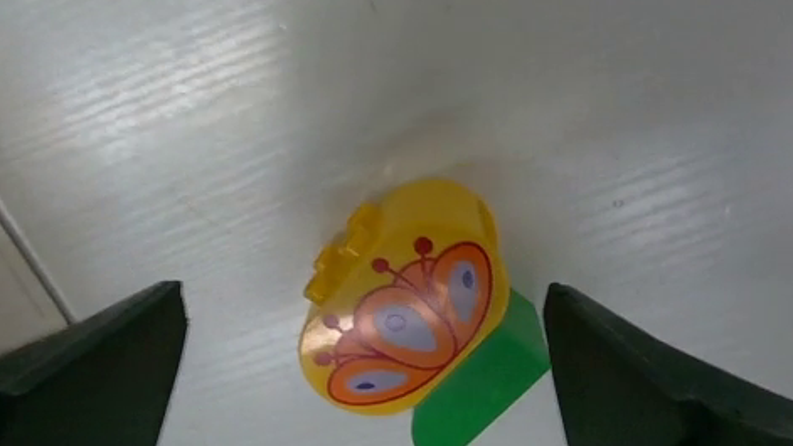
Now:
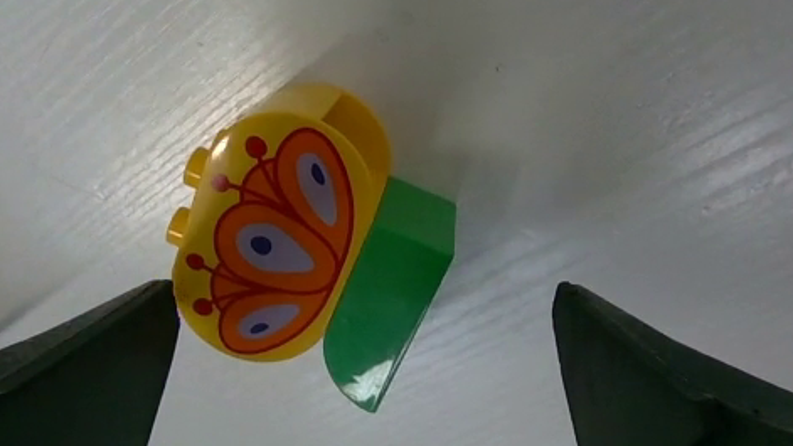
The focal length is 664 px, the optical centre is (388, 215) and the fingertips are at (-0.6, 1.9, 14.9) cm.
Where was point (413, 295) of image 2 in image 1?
[507, 388]
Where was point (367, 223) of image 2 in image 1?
[492, 326]
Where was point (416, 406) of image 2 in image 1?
out of view
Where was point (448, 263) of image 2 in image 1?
[544, 371]
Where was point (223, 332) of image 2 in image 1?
[331, 382]
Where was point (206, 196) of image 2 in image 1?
[362, 272]
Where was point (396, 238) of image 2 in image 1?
[510, 343]
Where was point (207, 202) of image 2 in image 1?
[361, 278]
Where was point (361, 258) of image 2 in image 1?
[475, 351]
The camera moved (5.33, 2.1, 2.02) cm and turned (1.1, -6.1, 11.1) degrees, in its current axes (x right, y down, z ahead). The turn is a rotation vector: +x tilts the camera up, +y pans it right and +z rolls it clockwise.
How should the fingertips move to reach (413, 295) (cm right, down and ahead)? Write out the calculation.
In image 1: (507, 388)
Lens distortion: small
With the camera's turn undone = (507, 388) rotated by (-1.1, 6.1, -11.1) degrees = (616, 373)
Shift in x = 616 - 413 = 203 px
Pixels from centre = 616 - 388 = 228 px
Depth = (focal length * move right - pixels from centre * move ahead) / shift = (664 * 5.33 - 228 * 2.02) / 203 = (3539.12 - 460.56) / 203 = 3078.56 / 203 = 15.2 cm
Right of the camera = (x - centre x) * depth / focal length = (413 - 388) * 15.2 / 664 = 0.6 cm
Down from the camera = (y - centre y) * depth / focal length = (295 - 215) * 15.2 / 664 = 1.8 cm
From the fingertips = (right, down, depth) - fingertips = (0.6, 1.8, 15.2) - (-0.6, 1.9, 14.9) = (1.2, -0.1, 0.3) cm
Would the fingertips close on that exact spot? yes
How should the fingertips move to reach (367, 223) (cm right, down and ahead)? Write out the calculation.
In image 1: (492, 326)
Lens distortion: small
With the camera's turn undone = (492, 326) rotated by (-1.1, 6.1, -11.1) degrees = (587, 312)
Shift in x = 587 - 367 = 220 px
Pixels from centre = 587 - 388 = 199 px
Depth = (focal length * move right - pixels from centre * move ahead) / shift = (664 * 5.33 - 199 * 2.02) / 220 = (3539.12 - 401.98) / 220 = 3137.14 / 220 = 14.3 cm
Right of the camera = (x - centre x) * depth / focal length = (367 - 388) * 14.3 / 664 = -0.5 cm
Down from the camera = (y - centre y) * depth / focal length = (223 - 215) * 14.3 / 664 = 0.2 cm
From the fingertips = (right, down, depth) - fingertips = (-0.5, 0.2, 14.3) - (-0.6, 1.9, 14.9) = (0.1, -1.7, -0.6) cm
Would the fingertips close on that exact spot? maybe
